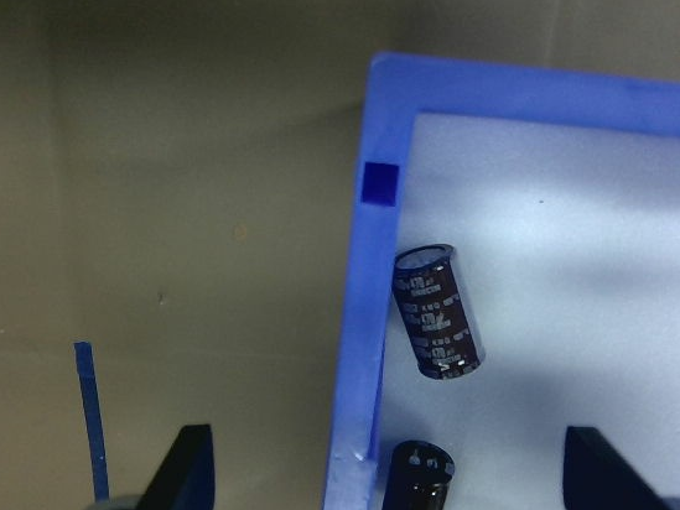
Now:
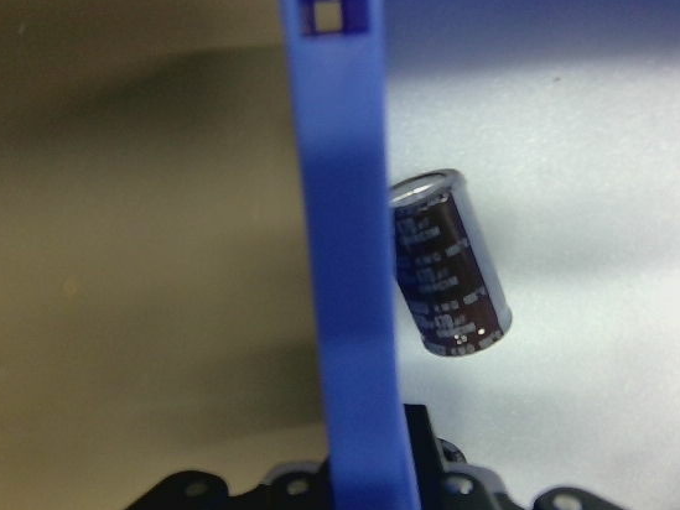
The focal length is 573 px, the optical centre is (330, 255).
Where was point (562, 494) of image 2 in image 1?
on the gripper
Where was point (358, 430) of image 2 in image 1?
moved
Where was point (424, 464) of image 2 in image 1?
on the gripper
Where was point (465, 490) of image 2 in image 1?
on the gripper
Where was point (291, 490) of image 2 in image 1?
on the gripper
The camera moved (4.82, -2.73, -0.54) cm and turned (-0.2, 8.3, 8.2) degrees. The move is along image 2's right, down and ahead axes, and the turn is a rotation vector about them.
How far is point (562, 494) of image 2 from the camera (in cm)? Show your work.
Match in image 1: it moves with the camera, so can't triangulate
Depth ~ 10.6 cm
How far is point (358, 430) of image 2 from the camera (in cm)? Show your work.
Match in image 1: it moved, so can't triangulate
Depth ~ 8.4 cm
